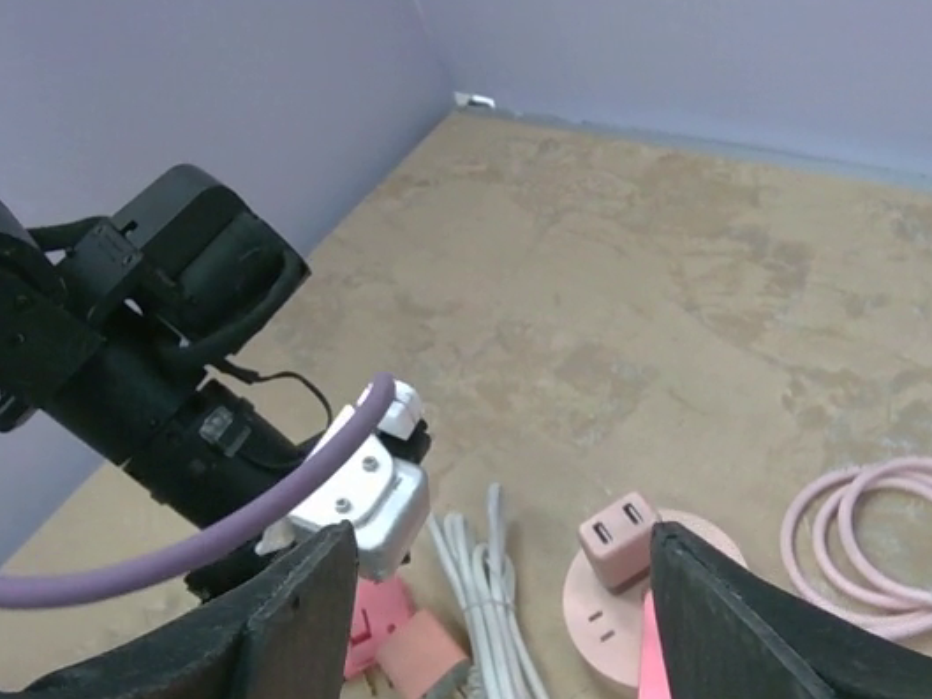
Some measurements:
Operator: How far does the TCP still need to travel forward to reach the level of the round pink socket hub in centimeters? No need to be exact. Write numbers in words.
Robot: twelve centimetres
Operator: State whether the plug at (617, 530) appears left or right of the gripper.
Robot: right
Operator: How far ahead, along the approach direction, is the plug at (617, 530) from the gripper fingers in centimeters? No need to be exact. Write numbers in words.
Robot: thirteen centimetres
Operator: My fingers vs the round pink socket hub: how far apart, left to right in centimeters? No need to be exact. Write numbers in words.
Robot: five centimetres to the right
